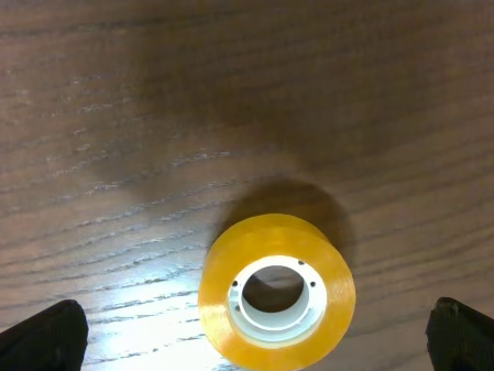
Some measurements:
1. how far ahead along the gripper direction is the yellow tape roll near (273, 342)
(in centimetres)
2.5 cm
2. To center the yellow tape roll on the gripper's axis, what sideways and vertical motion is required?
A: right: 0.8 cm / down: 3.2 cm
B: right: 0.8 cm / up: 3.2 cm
A
